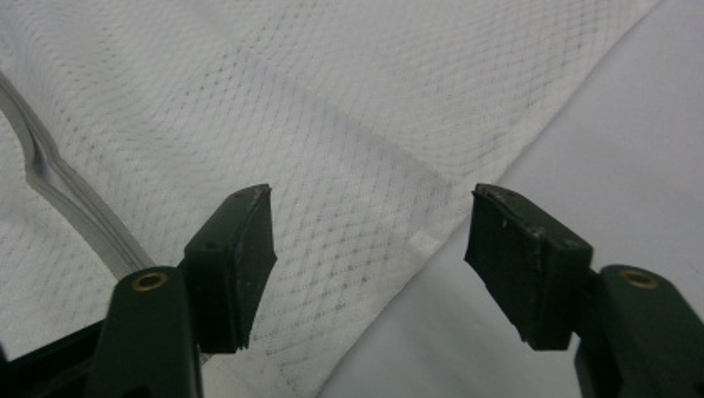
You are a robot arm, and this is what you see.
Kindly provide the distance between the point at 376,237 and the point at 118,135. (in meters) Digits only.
0.13
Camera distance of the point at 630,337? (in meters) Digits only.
0.05
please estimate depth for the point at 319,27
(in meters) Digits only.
0.20
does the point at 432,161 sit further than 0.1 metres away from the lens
yes
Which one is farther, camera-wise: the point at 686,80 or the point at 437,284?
point at 686,80
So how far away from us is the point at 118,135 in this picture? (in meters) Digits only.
0.16
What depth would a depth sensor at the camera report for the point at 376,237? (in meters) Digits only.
0.15
